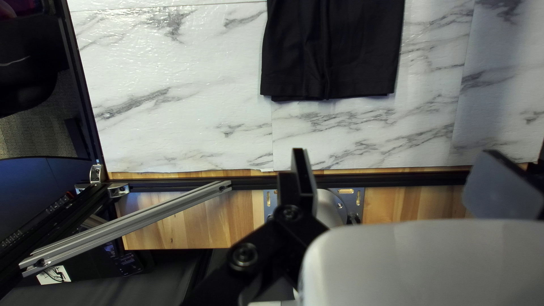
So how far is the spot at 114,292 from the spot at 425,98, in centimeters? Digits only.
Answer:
108.5
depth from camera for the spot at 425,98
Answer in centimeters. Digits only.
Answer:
49.0
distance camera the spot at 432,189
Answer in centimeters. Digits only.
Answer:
55.1
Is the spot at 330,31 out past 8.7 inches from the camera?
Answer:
yes
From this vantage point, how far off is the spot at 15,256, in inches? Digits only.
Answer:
13.8
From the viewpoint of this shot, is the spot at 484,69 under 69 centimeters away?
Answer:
yes
